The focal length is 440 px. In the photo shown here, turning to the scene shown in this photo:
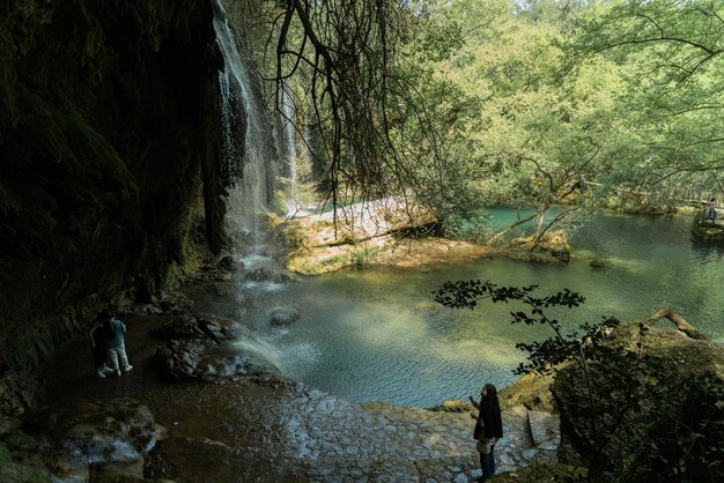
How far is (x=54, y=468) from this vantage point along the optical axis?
4.00 meters

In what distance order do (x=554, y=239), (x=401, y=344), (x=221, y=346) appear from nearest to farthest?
(x=221, y=346), (x=401, y=344), (x=554, y=239)

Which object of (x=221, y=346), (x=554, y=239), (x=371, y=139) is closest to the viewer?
(x=371, y=139)

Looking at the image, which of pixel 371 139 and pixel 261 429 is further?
pixel 261 429

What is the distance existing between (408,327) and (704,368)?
7.85 metres

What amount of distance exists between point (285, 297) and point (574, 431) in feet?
31.7

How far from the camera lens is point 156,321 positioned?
9562mm

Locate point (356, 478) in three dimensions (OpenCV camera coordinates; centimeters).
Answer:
(-6, 269, 497)

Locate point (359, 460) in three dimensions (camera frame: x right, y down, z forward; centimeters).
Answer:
(-4, 270, 541)

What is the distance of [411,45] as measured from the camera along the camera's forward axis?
11.6 meters

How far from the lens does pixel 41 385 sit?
6609mm

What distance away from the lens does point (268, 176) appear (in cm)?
1973

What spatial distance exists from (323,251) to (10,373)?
36.1ft

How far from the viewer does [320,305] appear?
12742 mm

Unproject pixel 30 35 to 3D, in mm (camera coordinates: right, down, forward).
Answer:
(-3109, -1937, 4121)

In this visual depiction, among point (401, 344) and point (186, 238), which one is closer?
point (401, 344)

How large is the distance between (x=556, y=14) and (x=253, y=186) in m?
49.3

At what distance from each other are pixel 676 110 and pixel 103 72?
43.2 ft

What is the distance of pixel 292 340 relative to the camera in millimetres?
10570

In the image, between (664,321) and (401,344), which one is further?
(664,321)

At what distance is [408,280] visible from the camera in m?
15.0

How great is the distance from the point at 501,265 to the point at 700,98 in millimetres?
7979

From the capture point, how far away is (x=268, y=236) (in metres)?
18.4
